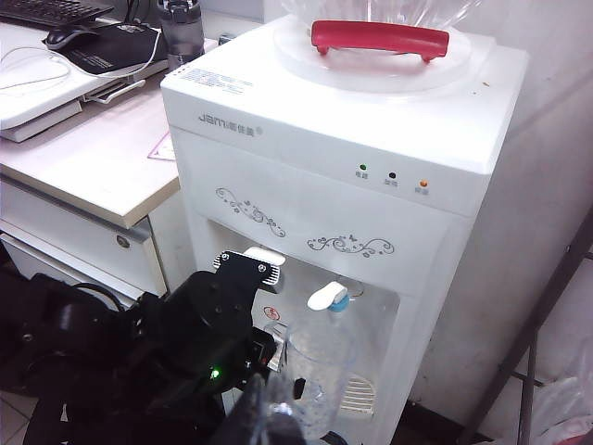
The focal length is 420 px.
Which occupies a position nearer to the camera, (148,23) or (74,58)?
(74,58)

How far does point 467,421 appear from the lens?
960 millimetres

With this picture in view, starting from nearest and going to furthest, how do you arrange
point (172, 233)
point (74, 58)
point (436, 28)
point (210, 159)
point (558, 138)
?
1. point (436, 28)
2. point (210, 159)
3. point (558, 138)
4. point (172, 233)
5. point (74, 58)

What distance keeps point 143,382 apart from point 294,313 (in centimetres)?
28.8

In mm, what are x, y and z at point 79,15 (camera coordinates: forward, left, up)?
(924, 487, 450)

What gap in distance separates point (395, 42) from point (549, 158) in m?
0.345

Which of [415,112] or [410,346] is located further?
[410,346]

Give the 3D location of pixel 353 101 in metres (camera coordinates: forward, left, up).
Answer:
(0.357, -0.044, 0.101)

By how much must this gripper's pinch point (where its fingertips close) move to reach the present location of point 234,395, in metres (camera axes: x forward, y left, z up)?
(0.623, 0.105, -0.259)

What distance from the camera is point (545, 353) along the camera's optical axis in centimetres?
73.5

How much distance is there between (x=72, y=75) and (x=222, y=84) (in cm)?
51.8

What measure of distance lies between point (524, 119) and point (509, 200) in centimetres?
12.5

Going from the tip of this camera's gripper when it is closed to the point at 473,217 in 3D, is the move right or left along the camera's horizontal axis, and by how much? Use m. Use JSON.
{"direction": "right", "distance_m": 0.138}

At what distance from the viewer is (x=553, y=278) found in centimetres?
63.6

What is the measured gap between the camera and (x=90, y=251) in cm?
70.4

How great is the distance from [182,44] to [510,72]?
1.752 ft

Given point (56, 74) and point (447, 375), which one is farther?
point (447, 375)

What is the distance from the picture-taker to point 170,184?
0.619 metres

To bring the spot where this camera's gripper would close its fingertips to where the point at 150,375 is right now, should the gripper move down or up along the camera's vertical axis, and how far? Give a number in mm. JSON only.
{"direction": "down", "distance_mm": 70}

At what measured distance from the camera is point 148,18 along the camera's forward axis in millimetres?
1034

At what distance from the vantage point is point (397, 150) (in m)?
0.313

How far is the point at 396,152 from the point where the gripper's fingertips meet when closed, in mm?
248

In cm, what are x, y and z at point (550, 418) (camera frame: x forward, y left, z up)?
(65.7, -38.8, -30.7)

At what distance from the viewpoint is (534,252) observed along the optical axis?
2.107 ft

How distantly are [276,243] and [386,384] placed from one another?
0.218 meters

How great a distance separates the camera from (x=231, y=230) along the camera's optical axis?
1.537 feet

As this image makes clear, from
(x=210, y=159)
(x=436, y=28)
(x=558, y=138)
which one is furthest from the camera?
(x=558, y=138)
